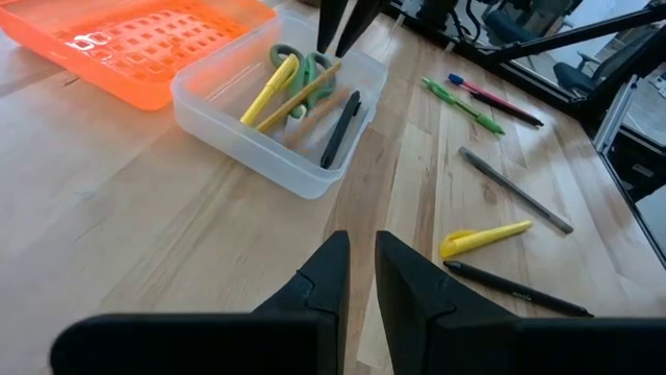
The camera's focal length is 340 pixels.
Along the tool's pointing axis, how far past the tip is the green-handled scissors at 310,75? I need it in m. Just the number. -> 0.268
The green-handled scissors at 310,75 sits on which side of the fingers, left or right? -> left
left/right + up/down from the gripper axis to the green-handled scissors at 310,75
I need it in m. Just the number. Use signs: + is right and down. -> (-0.037, -0.048)
